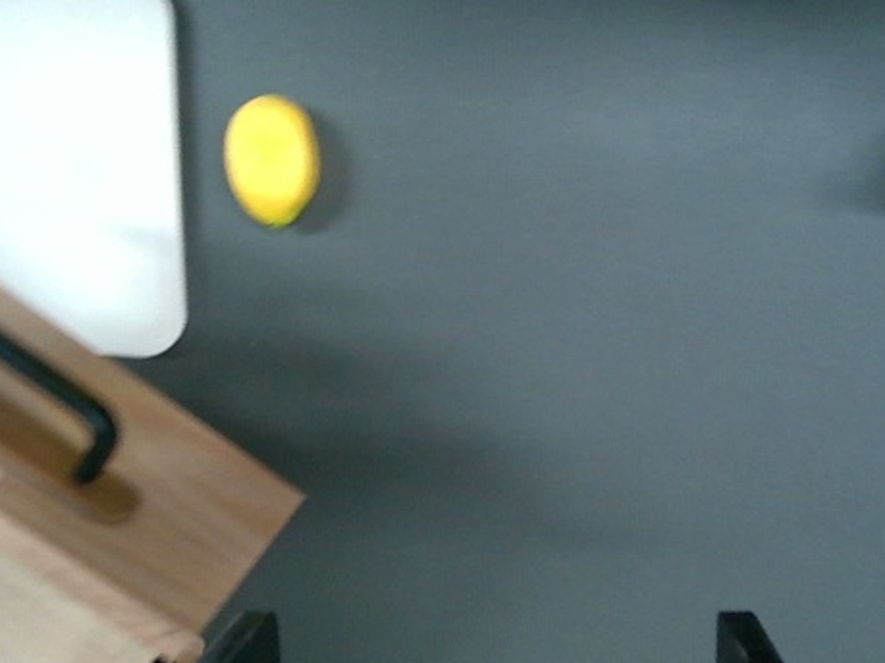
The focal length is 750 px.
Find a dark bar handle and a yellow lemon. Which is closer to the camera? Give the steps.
Dark bar handle: pixel (97, 419), depth: about 27.9 cm
Yellow lemon: pixel (272, 159), depth: about 48.6 cm
Compare the depths: 27.9 < 48.6
Closer: dark bar handle
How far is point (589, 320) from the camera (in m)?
0.559
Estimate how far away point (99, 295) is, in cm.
54.4
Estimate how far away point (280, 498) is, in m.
0.393
